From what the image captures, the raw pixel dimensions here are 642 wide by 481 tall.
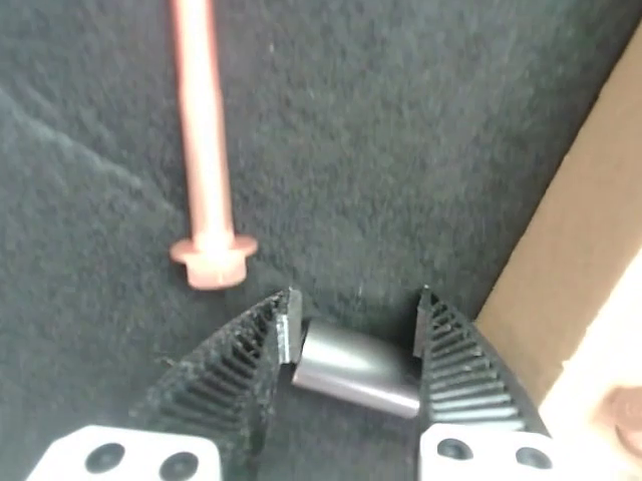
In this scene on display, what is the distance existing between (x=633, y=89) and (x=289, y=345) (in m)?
0.11

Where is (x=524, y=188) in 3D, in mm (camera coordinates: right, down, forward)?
(61, -13, 133)

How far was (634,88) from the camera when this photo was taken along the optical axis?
11.1 centimetres

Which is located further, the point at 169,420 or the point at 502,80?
the point at 502,80

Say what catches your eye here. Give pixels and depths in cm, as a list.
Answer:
- cardboard box wall [574,241]: 11.1 cm
- copper bolt [204,141]: 12.4 cm
- dark grey sleeve [353,370]: 13.0 cm

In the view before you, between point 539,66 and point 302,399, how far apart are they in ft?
0.41

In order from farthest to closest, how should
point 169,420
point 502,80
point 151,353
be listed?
point 151,353 > point 502,80 > point 169,420

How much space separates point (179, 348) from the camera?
15.1 cm

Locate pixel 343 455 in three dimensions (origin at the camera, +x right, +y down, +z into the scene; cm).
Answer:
(1.0, 7.7, 15.9)

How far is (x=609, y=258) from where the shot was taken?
97 millimetres

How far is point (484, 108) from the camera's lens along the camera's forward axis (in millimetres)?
127

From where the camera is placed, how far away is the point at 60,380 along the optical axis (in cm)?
15.6

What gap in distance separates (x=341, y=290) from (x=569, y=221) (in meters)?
0.07

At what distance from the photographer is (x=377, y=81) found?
12.6 centimetres

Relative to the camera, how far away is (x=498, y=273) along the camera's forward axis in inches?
5.51

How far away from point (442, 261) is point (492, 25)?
0.07 meters

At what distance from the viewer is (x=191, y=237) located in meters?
0.14

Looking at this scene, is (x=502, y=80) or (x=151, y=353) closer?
(x=502, y=80)
